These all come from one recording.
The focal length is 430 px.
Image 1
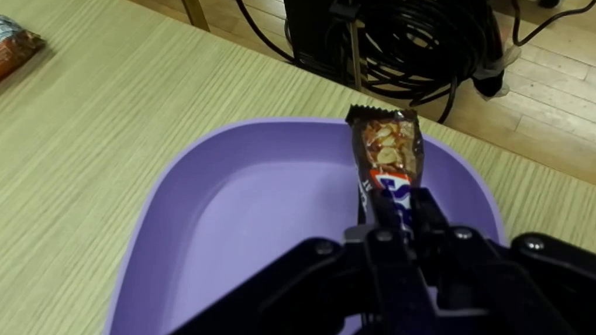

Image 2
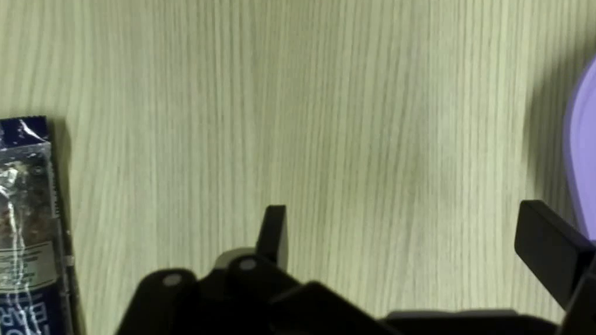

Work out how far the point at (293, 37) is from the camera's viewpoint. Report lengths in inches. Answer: Roughly 9.3 in.
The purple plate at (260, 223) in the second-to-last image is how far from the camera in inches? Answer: Approximately 9.7 in.
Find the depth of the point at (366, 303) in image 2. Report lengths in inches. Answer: Roughly 9.5 in.
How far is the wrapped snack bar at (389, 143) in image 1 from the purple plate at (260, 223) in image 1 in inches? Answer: I'd say 3.9 in.
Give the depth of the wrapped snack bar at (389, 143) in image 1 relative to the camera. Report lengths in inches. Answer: The wrapped snack bar at (389, 143) in image 1 sits about 7.0 in away.
